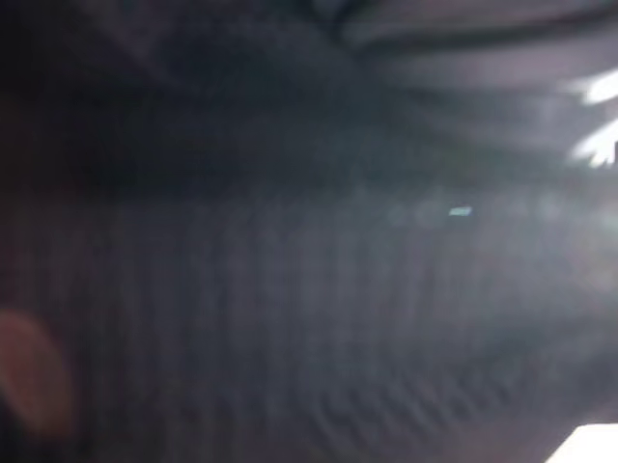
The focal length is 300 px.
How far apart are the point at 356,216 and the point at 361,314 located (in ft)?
0.095

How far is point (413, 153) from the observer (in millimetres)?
98

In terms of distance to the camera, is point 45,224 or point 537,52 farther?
point 537,52

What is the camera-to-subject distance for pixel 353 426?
80 millimetres

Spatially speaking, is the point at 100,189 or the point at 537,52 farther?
the point at 537,52

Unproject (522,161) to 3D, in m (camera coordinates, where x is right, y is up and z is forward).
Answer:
(0.077, 0.032, 0.112)

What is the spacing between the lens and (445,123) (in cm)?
10.3

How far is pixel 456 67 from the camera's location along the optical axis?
0.328 feet

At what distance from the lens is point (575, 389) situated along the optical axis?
0.095m

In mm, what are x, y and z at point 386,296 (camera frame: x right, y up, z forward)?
(21, -15, 90)

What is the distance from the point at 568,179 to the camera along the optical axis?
0.377ft

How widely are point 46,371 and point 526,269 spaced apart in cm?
13.9

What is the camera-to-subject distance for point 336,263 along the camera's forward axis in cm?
8.7

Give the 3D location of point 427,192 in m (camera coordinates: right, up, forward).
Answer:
(0.036, 0.018, 0.097)

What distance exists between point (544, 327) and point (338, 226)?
0.080 metres

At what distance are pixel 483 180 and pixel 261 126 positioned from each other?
0.255 feet

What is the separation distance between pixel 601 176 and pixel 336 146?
0.362 ft

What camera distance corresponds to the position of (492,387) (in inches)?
3.67

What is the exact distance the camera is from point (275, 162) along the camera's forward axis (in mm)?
85

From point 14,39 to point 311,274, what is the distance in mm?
94
